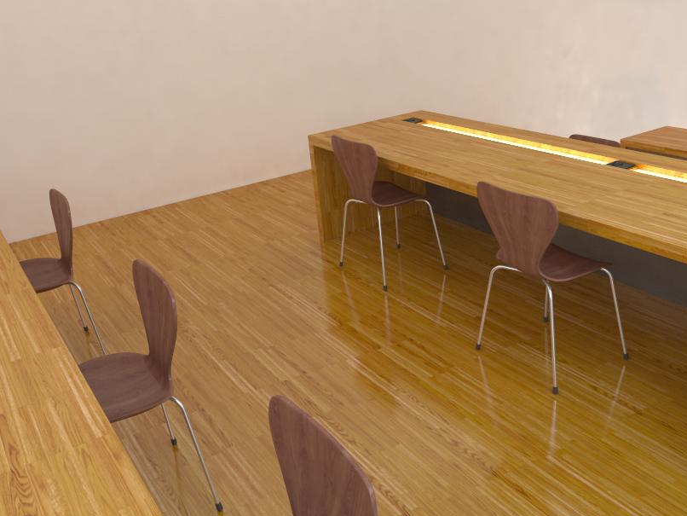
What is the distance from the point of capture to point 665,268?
3.17 metres

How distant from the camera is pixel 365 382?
282 cm

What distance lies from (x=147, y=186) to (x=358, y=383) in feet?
9.42

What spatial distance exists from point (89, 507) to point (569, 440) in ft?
5.11

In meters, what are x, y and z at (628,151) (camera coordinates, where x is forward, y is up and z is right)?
(3.18, 0.45, 1.20)

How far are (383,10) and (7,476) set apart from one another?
4.92 m

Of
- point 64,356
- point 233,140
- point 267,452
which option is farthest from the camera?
point 233,140

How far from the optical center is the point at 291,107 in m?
5.54

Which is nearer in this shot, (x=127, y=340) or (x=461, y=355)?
(x=461, y=355)

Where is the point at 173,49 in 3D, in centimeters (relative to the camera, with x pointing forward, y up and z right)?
(498, 138, -113)

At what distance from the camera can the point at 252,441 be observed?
2546 mm

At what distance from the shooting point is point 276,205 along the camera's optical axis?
4.97 metres

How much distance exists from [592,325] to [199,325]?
66.6 inches

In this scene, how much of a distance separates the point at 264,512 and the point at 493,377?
1003 mm

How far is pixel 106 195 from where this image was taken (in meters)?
5.02

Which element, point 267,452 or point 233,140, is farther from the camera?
point 233,140

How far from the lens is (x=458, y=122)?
4.01 meters

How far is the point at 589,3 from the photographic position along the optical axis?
677cm

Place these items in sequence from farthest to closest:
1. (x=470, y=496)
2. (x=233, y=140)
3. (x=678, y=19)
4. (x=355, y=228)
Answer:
(x=678, y=19) > (x=233, y=140) > (x=355, y=228) > (x=470, y=496)

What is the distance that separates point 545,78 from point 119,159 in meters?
3.84

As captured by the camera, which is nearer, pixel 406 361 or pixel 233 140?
pixel 406 361

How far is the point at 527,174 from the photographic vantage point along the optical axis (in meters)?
3.01

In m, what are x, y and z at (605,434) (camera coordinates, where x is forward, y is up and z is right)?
(2.40, -0.56, 0.83)
